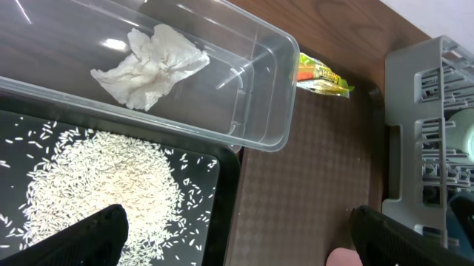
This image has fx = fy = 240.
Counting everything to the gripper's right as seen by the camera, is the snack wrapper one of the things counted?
Yes
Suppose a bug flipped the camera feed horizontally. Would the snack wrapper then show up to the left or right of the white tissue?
Left
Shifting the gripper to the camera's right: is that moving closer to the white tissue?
No
